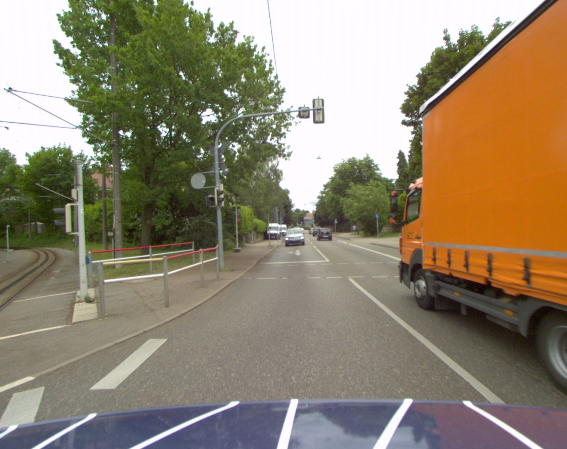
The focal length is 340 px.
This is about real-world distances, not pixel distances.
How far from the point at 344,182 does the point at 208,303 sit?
236 ft

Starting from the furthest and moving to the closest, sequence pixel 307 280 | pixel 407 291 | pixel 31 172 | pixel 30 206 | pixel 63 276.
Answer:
pixel 30 206, pixel 31 172, pixel 63 276, pixel 307 280, pixel 407 291

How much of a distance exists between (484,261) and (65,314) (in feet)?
25.1

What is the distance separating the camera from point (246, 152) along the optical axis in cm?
1445

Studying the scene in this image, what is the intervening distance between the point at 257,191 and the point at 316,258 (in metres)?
38.4

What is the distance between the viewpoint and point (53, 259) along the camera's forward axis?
23571 mm

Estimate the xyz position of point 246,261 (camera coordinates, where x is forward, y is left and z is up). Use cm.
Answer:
(1622, 170, -176)

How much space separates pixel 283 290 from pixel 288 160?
945 cm

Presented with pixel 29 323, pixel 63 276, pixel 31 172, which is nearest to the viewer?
pixel 29 323

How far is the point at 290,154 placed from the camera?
17333 millimetres

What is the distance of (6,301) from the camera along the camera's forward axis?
936cm

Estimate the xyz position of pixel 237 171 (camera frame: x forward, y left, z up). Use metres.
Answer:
(19.47, 2.55, 3.02)

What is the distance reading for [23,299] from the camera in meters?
9.51

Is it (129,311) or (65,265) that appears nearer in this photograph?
(129,311)

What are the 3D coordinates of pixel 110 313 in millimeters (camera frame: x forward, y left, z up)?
(6777, 3407, -1761)

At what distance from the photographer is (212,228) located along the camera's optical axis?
79.6 feet

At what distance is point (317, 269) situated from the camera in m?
12.7

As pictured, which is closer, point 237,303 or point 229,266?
point 237,303

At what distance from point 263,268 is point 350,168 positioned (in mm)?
65557

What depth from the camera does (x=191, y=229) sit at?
2461 cm

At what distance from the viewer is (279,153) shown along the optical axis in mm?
17059

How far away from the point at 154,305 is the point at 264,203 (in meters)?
47.3
